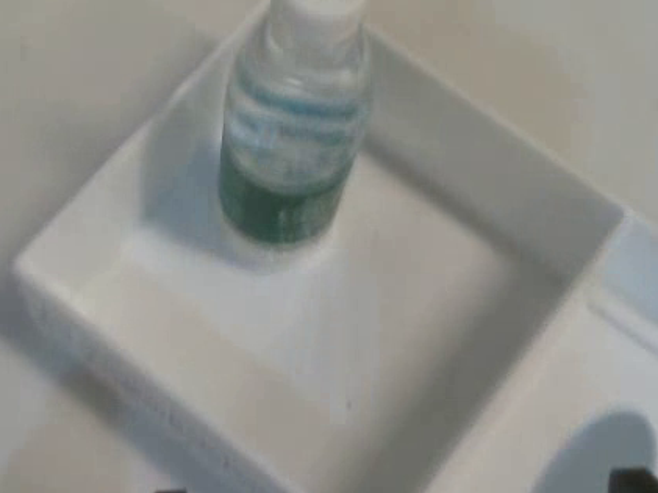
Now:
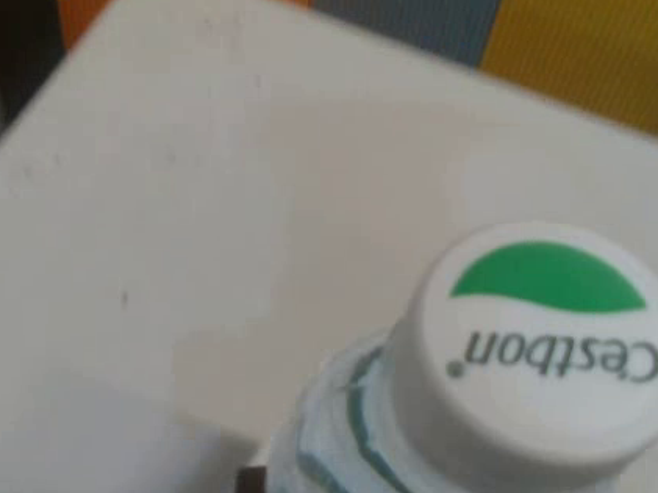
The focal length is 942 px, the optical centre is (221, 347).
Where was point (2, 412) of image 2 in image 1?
[72, 20]
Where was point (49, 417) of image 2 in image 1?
[105, 27]
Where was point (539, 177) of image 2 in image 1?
out of view
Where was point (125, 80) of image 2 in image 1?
out of view
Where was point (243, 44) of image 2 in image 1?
out of view
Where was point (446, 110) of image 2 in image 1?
out of view
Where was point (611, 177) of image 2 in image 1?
out of view
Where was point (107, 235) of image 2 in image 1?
out of view
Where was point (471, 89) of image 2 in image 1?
out of view
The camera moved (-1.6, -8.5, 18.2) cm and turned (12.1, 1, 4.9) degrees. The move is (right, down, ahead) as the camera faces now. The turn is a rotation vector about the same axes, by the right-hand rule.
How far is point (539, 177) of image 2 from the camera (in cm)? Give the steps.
Match in image 1: out of view, so can't triangulate
Depth by eye ≈ 44.5 cm
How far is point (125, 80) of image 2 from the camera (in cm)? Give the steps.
Match in image 1: out of view, so can't triangulate
Depth by eye ≈ 46.6 cm
